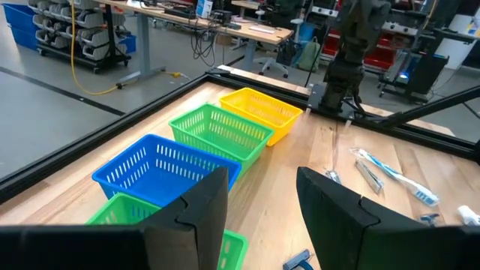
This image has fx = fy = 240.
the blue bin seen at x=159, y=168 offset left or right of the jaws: Left: 140 mm.
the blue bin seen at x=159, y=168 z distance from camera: 377 mm.
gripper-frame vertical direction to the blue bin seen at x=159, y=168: Down.
